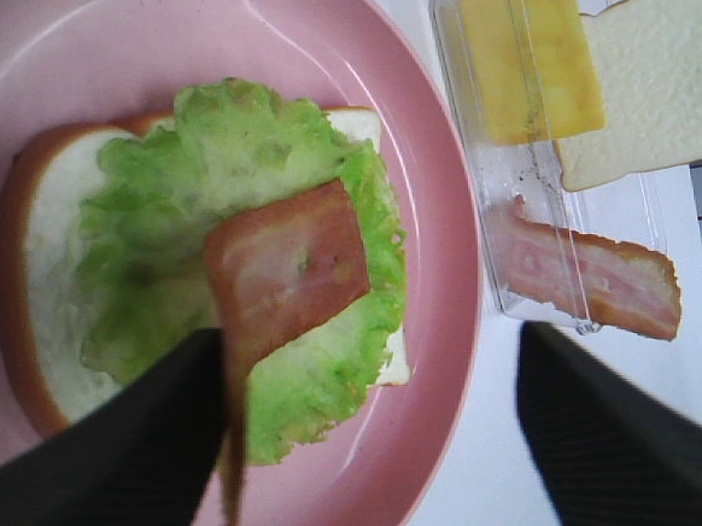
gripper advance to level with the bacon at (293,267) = 60 mm
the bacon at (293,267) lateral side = Left
